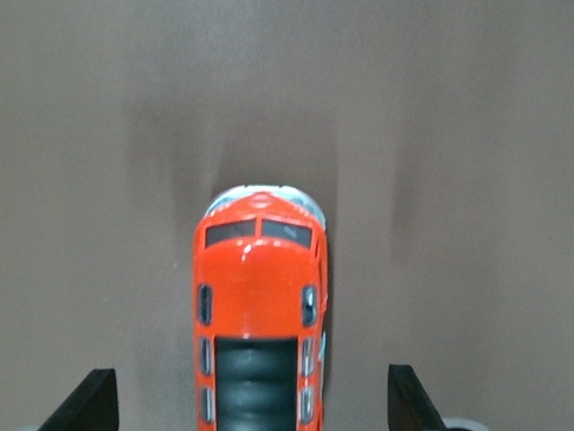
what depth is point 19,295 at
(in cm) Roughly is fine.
About 20 cm.
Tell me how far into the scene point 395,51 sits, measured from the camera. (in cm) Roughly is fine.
18 cm from the camera.
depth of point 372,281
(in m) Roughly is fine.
The camera is 0.20 m from point 372,281.
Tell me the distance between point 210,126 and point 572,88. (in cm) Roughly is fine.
Approximately 15 cm.
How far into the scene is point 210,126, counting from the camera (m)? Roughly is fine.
Maybe 0.19 m.
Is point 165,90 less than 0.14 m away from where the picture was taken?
no
